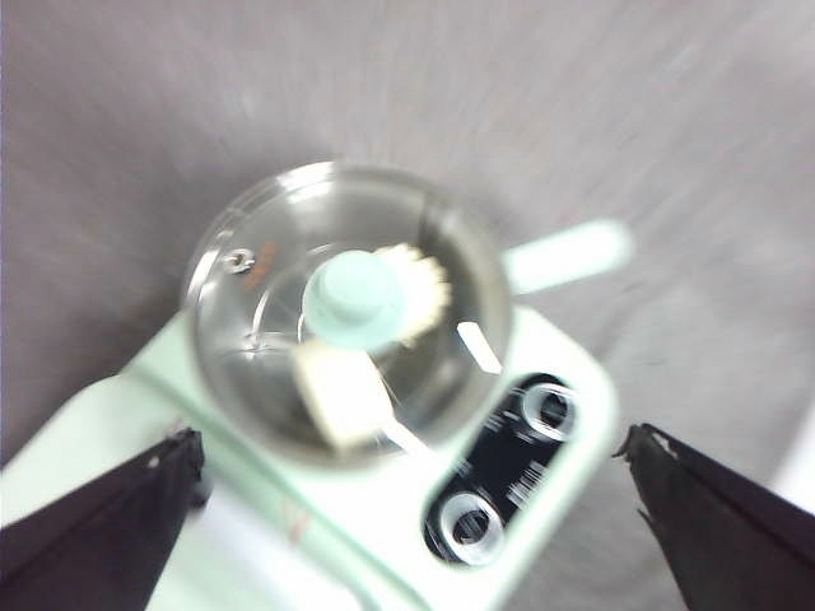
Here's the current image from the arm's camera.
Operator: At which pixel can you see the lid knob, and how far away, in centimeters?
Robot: (355, 301), 23.4 cm
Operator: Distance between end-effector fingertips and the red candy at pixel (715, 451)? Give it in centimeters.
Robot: I can't answer that: there isn't a red candy in the photo.
